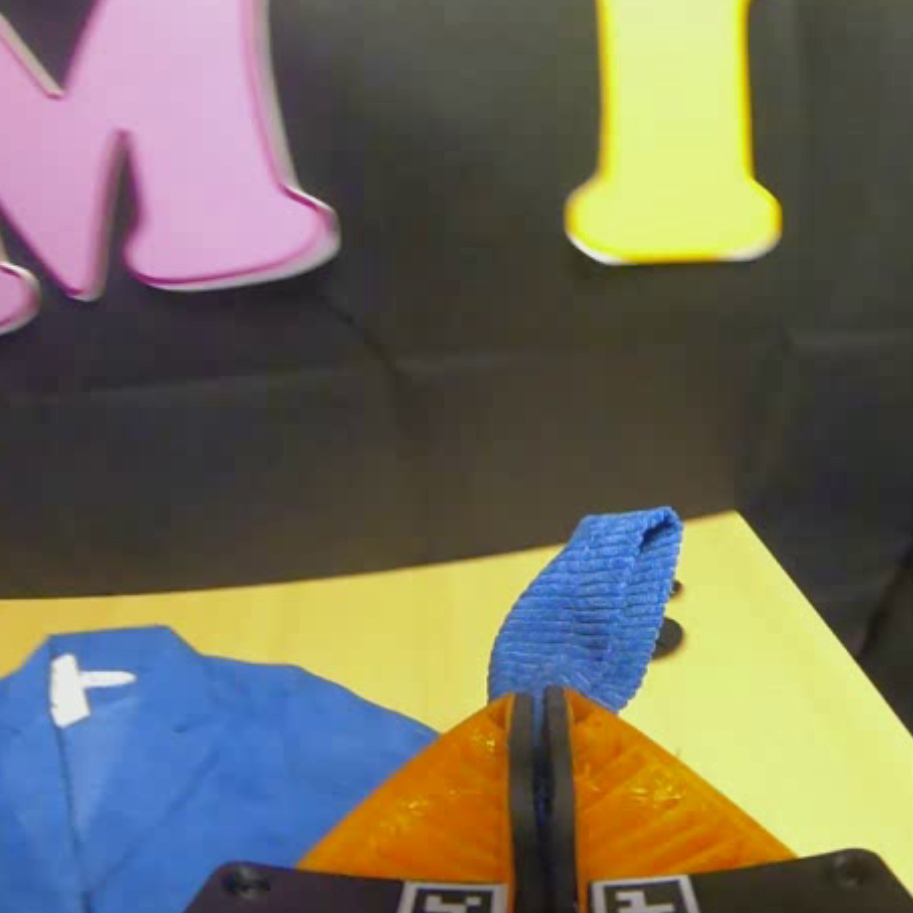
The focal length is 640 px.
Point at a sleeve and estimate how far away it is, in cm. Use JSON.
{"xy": [598, 606], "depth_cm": 16.3}
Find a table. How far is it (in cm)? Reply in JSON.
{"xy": [827, 745], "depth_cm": 37.0}
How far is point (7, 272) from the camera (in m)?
0.36
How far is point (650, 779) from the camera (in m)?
0.10
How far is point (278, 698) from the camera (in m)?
0.43
